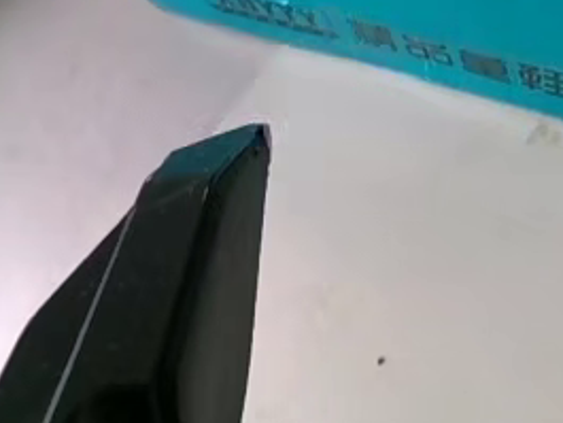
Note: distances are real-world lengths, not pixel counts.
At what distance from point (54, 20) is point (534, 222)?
232 millimetres

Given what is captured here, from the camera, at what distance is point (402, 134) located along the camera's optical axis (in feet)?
0.97

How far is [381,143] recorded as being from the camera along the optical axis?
29.8 cm

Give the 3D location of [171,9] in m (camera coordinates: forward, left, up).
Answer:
(0.346, 0.045, 0.083)

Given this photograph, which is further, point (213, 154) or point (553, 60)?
point (553, 60)

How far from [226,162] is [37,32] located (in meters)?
0.32

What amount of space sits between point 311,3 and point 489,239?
9.7 cm

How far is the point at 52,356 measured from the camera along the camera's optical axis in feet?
0.22

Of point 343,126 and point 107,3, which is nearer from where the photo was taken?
point 343,126

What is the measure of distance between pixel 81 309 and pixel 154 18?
30.3 centimetres

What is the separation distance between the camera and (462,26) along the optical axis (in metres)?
0.24

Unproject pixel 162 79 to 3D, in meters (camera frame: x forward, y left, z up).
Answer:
(0.344, 0.048, 0.054)

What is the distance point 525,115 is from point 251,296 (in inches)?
8.48

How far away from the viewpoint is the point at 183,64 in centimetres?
34.3

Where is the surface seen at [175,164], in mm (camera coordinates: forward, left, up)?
(87, 11, 5)

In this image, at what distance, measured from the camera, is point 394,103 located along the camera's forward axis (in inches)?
11.89

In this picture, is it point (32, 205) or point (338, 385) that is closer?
point (338, 385)

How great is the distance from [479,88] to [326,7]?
60mm

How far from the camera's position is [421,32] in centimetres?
25.8

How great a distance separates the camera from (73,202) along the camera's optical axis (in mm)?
338

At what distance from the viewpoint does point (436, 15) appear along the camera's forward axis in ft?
0.79

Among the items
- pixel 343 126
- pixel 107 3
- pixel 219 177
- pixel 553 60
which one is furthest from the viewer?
pixel 107 3

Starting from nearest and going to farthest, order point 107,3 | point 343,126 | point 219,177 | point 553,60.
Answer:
point 219,177 < point 553,60 < point 343,126 < point 107,3
